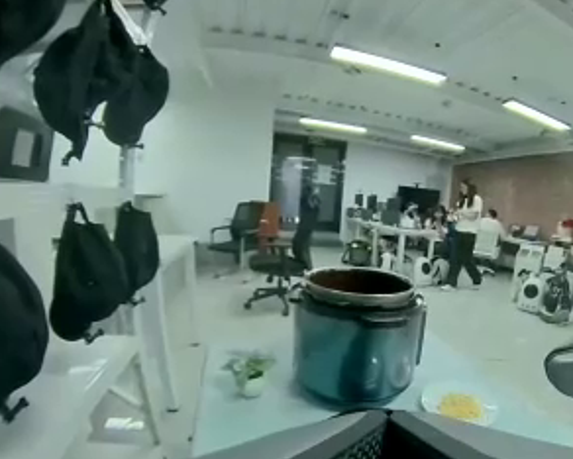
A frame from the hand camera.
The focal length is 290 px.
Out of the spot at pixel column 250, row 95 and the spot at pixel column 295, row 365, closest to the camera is the spot at pixel column 295, row 365.
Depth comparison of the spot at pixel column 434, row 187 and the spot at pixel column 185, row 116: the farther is the spot at pixel column 434, row 187.
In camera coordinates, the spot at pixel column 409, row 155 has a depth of seventeen feet.
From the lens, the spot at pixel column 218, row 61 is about thirteen feet away.
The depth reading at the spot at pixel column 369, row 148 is seventeen feet.
